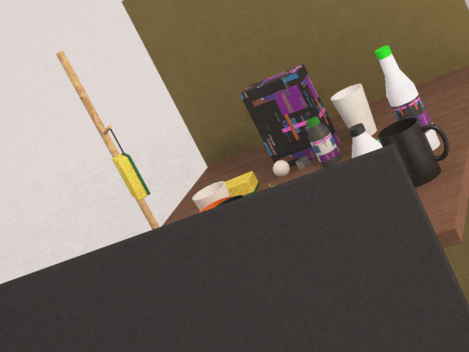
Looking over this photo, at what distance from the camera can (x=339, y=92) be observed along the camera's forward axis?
2.242 m

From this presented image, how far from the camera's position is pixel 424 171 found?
5.786 feet

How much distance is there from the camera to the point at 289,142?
2258 mm

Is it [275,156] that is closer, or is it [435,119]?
[435,119]

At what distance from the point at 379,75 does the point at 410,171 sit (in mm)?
722

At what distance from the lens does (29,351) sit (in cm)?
167.2

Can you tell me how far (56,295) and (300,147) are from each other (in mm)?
844

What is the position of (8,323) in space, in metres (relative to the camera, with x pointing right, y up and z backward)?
(-0.399, -0.259, -1.659)

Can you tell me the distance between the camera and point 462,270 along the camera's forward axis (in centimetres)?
259.9

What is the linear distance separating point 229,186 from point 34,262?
3400mm

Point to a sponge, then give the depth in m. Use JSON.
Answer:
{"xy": [131, 176], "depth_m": 1.740}

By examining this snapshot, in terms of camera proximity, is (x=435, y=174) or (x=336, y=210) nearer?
(x=336, y=210)

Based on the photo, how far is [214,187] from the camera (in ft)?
6.852

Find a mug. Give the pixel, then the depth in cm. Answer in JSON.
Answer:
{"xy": [415, 148], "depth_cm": 175.1}

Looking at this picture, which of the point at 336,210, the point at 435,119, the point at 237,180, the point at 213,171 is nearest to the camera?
the point at 336,210

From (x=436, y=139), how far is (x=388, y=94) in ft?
0.448

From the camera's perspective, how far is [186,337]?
156.0 cm

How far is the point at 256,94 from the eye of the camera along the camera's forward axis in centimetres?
223.5

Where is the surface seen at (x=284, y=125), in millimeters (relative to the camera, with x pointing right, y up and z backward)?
(120, 122, -2243)
